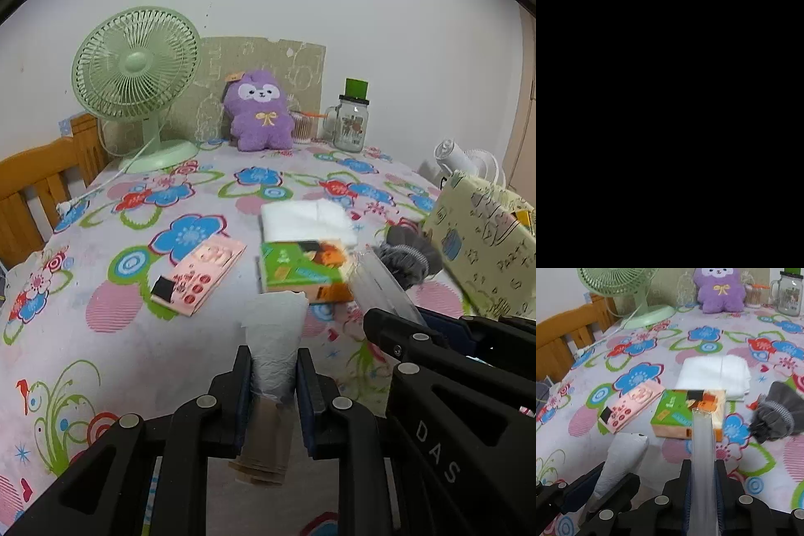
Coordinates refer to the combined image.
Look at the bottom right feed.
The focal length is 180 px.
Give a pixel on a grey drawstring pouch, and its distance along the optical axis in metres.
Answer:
[782,413], 0.133 metres

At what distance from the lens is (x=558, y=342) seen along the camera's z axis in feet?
2.25

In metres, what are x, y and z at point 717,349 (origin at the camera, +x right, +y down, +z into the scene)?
(0.081, -0.093, 0.297)

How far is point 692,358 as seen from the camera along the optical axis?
0.804 feet

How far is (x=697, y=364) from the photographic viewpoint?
232 mm

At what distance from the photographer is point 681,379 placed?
0.22 m

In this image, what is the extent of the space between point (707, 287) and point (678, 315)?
0.387ft

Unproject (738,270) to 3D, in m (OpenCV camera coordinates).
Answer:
(0.180, -0.411, 0.408)

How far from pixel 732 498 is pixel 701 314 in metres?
0.49

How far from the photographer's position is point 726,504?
0.226 ft

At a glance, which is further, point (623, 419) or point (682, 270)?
point (682, 270)

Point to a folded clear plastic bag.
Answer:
[702, 436]

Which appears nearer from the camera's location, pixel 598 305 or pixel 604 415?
pixel 604 415

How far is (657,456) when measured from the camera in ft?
0.57

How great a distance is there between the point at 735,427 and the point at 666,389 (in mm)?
110

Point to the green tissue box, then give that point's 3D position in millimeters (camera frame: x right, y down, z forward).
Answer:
[686,413], at (16, 11, 172)

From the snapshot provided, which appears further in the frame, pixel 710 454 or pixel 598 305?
pixel 598 305

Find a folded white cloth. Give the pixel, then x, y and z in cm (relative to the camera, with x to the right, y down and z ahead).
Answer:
[715,372], at (5.5, -3.7, 21.4)

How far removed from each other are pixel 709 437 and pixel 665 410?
2.97 inches

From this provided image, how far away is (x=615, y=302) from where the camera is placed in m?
0.59

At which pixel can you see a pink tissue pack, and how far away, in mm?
(631, 407), 223 mm

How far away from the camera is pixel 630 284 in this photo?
363mm
